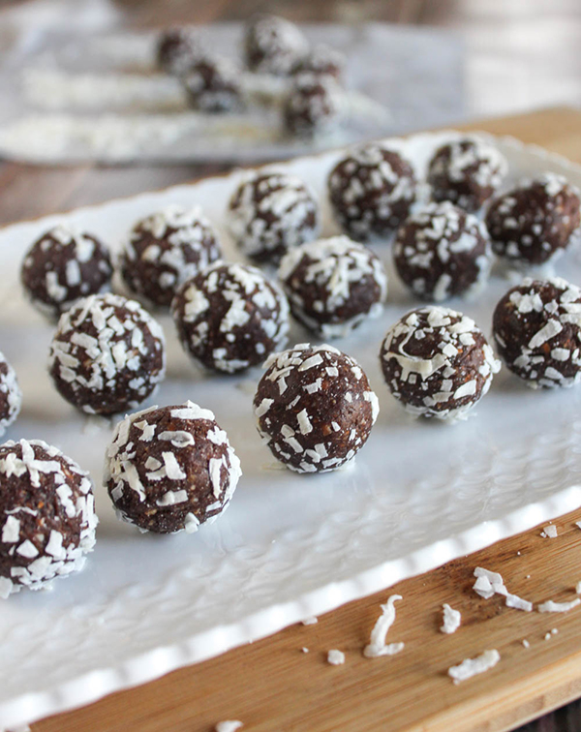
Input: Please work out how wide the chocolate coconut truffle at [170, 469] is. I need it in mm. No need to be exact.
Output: 29 millimetres, roughly.
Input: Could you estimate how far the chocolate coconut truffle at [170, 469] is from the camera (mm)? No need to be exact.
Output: 268 millimetres.
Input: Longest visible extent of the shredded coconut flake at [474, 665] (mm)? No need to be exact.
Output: 11 millimetres, roughly.
